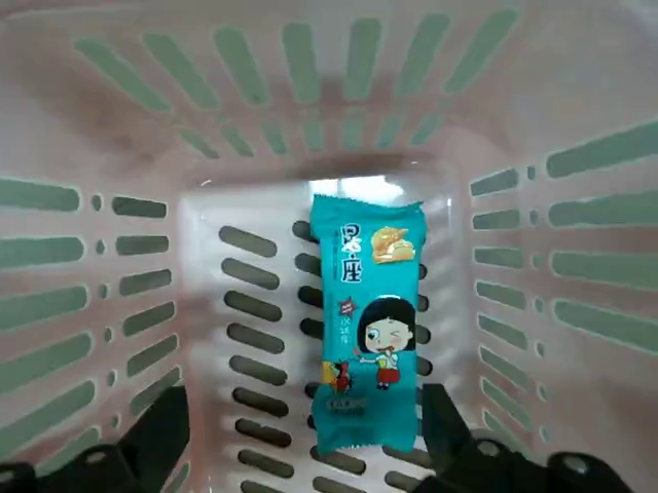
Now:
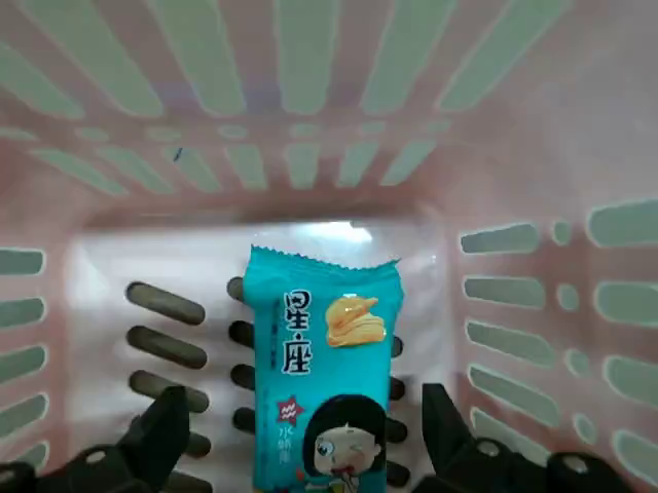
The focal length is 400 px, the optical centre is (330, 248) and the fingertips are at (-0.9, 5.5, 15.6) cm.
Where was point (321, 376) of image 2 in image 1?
[369, 284]
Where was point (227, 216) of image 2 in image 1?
[292, 174]
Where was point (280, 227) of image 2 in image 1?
[330, 182]
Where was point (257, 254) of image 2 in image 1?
[319, 200]
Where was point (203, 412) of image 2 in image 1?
[277, 321]
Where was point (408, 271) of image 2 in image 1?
[430, 211]
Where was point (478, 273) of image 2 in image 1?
[481, 210]
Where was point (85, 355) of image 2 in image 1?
[194, 279]
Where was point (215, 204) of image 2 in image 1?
[284, 166]
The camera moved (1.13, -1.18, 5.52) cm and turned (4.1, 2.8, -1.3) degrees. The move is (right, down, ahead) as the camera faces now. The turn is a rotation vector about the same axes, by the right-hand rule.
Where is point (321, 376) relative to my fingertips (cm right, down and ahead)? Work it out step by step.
In image 1: (369, 284)
Lens distortion: small
With the camera's turn undone = (369, 284) rotated by (-4.1, -2.8, 1.3) degrees = (348, 314)
Parallax in y = 314 - 376 = -62 px
Pixels from centre = 314 - 248 = 66 px
Depth = (focal length * move down - pixels from centre * move ahead) / parallax = (400 * (-1.18) - 66 * 5.52) / (-62) = (-472 - 364.32) / (-62) = -836.32 / (-62) = 13.5 cm
Right of the camera = (x - centre x) * depth / focal length = (321 - 330) * 13.5 / 400 = -0.3 cm
Down from the camera = (y - centre y) * depth / focal length = (376 - 248) * 13.5 / 400 = 4.3 cm
From the fingertips = (right, down, depth) - fingertips = (-0.3, 4.3, 13.5) - (-0.9, 5.5, 15.6) = (0.6, -1.2, -2.1) cm
If I closed now, would that point be between the fingertips? maybe
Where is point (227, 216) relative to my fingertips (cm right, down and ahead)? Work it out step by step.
In image 1: (292, 174)
Lens distortion: small
With the camera's turn undone = (292, 174) rotated by (-4.1, -2.8, 1.3) degrees = (274, 202)
Parallax in x = 274 - 227 = 47 px
Pixels from centre = 274 - 330 = -56 px
Depth = (focal length * move right - pixels from centre * move ahead) / parallax = (400 * 1.13 - (-56) * 5.52) / 47 = (452 - (-309.12)) / 47 = 761.12 / 47 = 16.2 cm
Right of the camera = (x - centre x) * depth / focal length = (227 - 330) * 16.2 / 400 = -4.2 cm
Down from the camera = (y - centre y) * depth / focal length = (216 - 248) * 16.2 / 400 = -1.3 cm
From the fingertips = (right, down, depth) - fingertips = (-4.2, -1.3, 16.2) - (-0.9, 5.5, 15.6) = (-3.3, -6.8, 0.6) cm
If I closed now, would that point be between the fingertips? no
